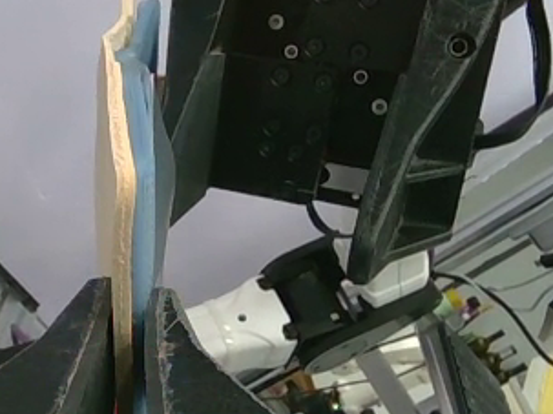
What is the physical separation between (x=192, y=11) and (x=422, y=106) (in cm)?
8.0

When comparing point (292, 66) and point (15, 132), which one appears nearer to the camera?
point (292, 66)

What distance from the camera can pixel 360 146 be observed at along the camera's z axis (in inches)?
10.46

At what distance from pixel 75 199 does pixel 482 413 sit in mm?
477

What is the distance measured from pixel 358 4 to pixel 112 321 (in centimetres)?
16.7

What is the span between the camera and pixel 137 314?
0.122 metres

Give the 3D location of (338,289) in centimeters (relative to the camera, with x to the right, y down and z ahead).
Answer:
(4.8, 6.7, 59.9)

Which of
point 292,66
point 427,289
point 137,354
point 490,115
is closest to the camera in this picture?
point 137,354

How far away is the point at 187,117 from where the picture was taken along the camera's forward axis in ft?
0.710

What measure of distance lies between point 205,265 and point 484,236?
0.315 m

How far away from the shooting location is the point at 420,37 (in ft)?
0.735

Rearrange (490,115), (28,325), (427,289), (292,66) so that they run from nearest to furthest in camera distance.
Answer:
(292,66) < (427,289) < (28,325) < (490,115)

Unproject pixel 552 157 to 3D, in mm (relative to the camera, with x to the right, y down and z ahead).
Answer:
(303, -54, 861)

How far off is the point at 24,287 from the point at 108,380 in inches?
31.46

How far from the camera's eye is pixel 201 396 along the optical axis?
0.087 meters

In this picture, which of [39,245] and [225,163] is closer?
[225,163]

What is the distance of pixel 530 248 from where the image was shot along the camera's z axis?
0.811 metres

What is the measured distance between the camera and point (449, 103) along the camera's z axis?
23.8 centimetres

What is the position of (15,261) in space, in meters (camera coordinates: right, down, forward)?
(-0.310, 0.065, 0.818)

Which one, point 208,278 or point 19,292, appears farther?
point 208,278

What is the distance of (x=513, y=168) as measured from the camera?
88.0 centimetres

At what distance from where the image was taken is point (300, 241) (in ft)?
2.891
